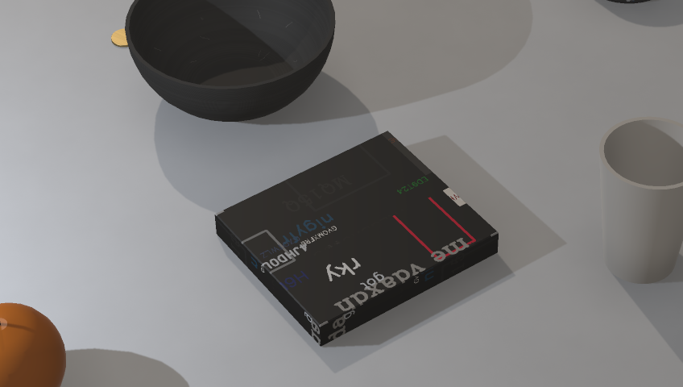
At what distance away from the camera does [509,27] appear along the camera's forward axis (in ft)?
4.700

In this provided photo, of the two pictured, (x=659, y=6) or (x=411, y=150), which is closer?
(x=411, y=150)

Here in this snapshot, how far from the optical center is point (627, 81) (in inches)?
54.45

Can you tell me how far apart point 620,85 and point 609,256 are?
196mm

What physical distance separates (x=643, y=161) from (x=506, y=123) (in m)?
0.152

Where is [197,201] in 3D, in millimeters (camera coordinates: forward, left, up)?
(1297, 101, -6)

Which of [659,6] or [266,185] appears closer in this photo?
[266,185]

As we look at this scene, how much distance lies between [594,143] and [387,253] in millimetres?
201

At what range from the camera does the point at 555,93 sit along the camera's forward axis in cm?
137.4

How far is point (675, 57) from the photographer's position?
4.601ft

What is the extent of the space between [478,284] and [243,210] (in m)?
0.168

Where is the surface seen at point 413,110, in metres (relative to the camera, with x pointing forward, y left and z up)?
(1.363, -0.054, 0.061)

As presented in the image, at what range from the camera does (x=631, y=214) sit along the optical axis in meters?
1.182

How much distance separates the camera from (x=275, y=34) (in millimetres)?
1406

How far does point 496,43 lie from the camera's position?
4.656 feet

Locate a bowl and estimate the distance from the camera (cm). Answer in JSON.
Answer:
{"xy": [229, 52], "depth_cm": 140.8}

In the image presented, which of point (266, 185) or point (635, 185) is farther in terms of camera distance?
point (266, 185)

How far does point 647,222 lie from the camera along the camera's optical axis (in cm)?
118.3
